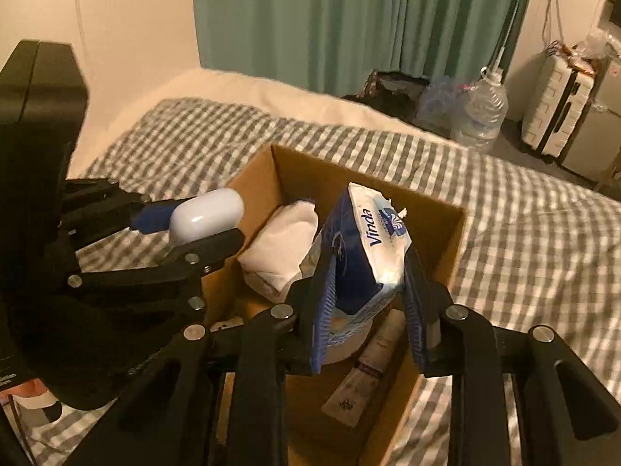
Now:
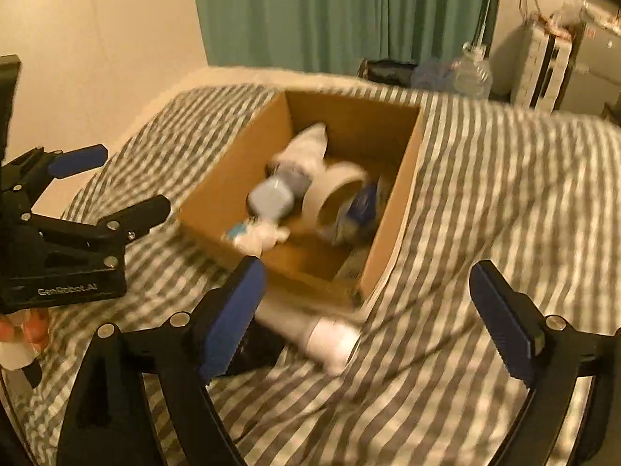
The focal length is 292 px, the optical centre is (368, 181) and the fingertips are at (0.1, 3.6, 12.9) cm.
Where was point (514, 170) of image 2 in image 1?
[555, 287]
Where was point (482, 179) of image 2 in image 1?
[517, 295]
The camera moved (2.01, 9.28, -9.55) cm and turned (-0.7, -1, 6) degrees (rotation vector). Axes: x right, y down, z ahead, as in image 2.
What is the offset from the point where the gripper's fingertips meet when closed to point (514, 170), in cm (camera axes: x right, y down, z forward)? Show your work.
Match in image 1: (555, 287)
Lens distortion: too large to triangulate
Depth by eye ≈ 32.0 cm
Right of the camera ≈ 17.7 cm
Down from the camera ≈ -1.3 cm
Offset = (right, down, depth) - fingertips = (17.7, -1.3, 32.0) - (0.1, 3.6, 12.9) = (17.6, -4.9, 19.1) cm
Would closing now pinch that exact spot? no
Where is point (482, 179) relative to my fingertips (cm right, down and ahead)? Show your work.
Match in image 1: (517, 295)
Lens distortion: too large to triangulate
Depth by eye ≈ 33.0 cm
Right of the camera ≈ 13.6 cm
Down from the camera ≈ -0.3 cm
Offset = (right, down, depth) - fingertips = (13.6, -0.3, 33.0) - (0.1, 3.6, 12.9) = (13.5, -3.9, 20.1) cm
Would closing now pinch that exact spot? no
